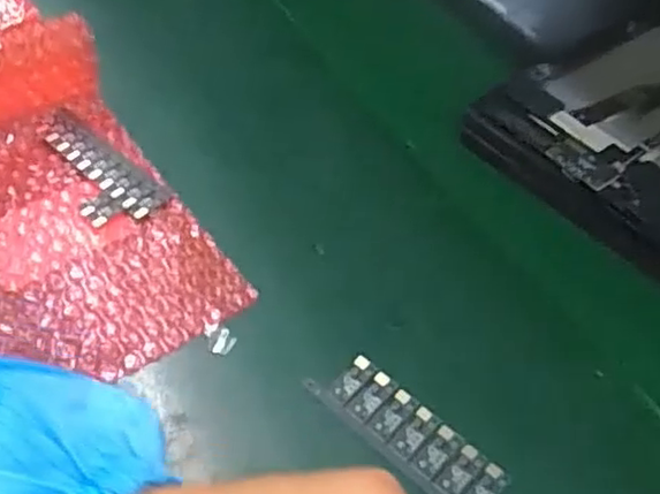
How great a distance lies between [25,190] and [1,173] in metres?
0.021

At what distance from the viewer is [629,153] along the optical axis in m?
0.418

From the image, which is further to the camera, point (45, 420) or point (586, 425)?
point (586, 425)

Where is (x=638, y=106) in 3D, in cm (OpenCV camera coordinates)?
(18.3, -8.4, 45.1)

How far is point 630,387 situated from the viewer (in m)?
0.369

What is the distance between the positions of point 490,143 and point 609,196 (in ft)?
0.238

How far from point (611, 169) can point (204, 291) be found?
9.04 inches

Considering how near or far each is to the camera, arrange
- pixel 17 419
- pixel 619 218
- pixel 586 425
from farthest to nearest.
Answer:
1. pixel 619 218
2. pixel 586 425
3. pixel 17 419

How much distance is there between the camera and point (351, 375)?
347 mm

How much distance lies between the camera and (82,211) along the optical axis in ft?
1.294

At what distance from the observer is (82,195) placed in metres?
0.402

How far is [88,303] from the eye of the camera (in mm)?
365

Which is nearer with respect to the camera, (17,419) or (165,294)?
(17,419)

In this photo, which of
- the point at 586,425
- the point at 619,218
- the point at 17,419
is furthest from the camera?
the point at 619,218

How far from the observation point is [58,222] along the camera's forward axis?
0.391 metres

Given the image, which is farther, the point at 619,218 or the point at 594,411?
the point at 619,218

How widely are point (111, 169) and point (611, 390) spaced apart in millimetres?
283

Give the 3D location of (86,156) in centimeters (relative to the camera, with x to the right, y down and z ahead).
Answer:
(-13.8, -5.2, 41.8)

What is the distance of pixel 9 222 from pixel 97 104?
0.324ft

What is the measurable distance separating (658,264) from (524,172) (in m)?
0.084

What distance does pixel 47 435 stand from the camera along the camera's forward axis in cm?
21.9

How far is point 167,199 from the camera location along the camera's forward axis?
0.405 metres

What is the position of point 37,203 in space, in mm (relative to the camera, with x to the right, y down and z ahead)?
(-158, -24, 396)
